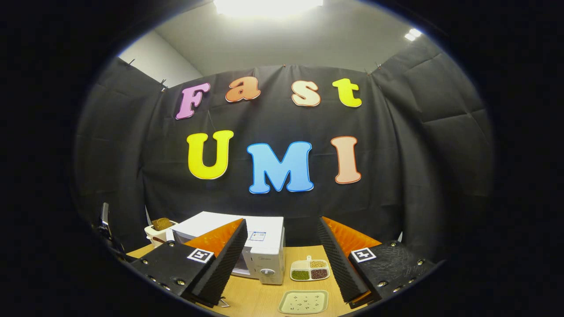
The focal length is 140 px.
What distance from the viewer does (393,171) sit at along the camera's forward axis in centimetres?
61.9

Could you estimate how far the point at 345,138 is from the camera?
2.416ft

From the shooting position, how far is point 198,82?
774mm

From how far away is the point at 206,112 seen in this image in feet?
2.453

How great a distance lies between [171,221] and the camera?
483 mm

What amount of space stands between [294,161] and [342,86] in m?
0.676

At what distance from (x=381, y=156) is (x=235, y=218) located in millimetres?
851

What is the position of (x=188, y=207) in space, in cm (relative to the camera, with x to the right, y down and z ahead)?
(-57.8, 32.3, 68.6)

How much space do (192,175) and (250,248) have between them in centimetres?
61.9

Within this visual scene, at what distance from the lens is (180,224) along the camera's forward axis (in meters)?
0.376

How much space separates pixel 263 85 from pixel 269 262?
3.250 ft

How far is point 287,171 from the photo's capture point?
2.369ft

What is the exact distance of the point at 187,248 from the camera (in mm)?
62

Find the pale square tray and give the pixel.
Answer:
(303, 302)

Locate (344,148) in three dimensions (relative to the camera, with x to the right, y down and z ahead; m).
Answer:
(0.349, -0.083, 0.730)
